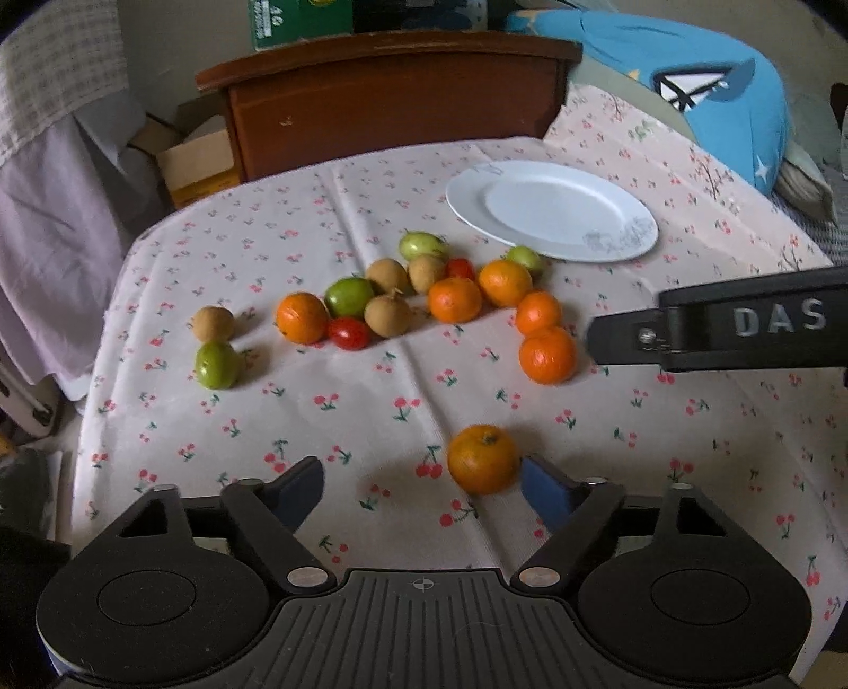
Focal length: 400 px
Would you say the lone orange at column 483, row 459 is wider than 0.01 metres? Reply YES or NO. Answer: YES
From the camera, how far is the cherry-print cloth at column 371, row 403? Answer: 20.9 centimetres.
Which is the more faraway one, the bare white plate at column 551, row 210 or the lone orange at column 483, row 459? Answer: That would be the bare white plate.
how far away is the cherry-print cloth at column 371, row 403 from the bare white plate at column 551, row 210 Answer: 26.3 centimetres
